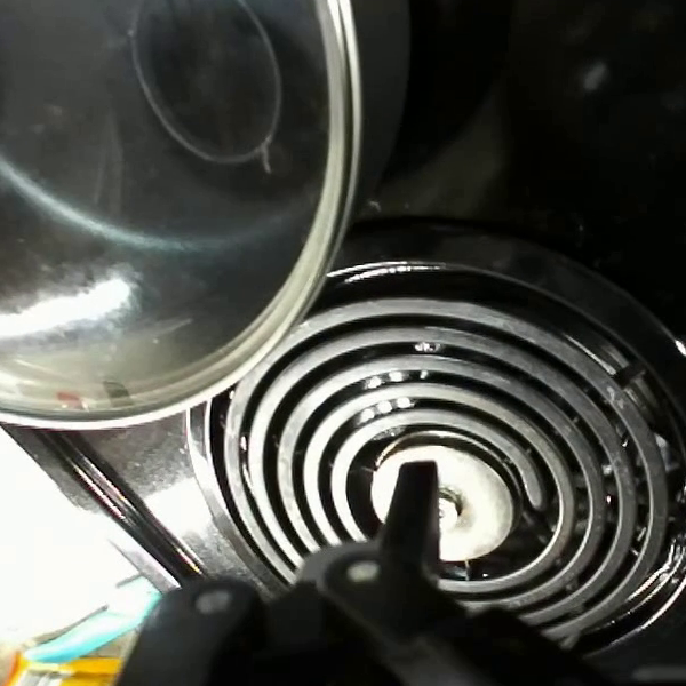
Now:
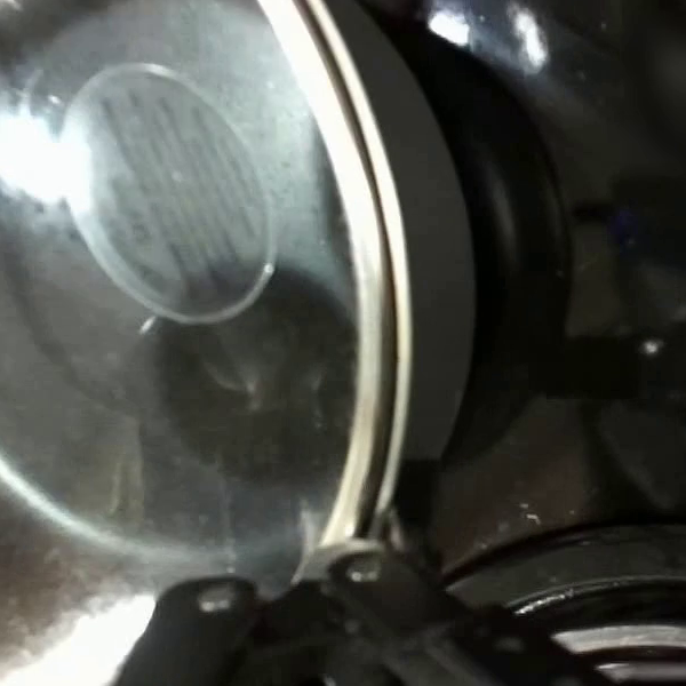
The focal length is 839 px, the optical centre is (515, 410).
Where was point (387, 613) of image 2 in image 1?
on the gripper
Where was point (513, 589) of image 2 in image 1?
[360, 260]
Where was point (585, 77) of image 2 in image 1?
out of view
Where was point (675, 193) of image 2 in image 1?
out of view
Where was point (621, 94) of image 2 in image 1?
out of view
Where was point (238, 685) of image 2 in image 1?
on the gripper
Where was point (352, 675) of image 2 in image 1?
on the gripper
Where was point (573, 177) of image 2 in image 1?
out of view
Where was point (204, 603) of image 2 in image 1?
on the gripper
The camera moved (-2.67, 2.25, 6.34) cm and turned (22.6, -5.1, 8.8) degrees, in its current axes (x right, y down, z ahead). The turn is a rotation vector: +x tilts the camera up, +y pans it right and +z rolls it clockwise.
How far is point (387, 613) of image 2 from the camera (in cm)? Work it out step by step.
Same point in image 1: it moves with the camera, so can't triangulate
Estimated depth ~ 10.6 cm
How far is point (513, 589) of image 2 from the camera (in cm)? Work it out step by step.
Same point in image 1: (360, 260)
Lens distortion: small
With the camera's turn undone = (360, 260) rotated by (-22.6, 5.1, -8.8) degrees = (440, 614)
Disparity in x = 440 - 513 = -73 px
Pixels from centre = 440 - 515 = -75 px
Depth = (focal length * move right - pixels from centre * move ahead) / disparity = (839 * (-2.67) - (-75) * 6.34) / (-73) = (-2240.13 - (-475.5)) / (-73) = -1764.63 / (-73) = 24.2 cm
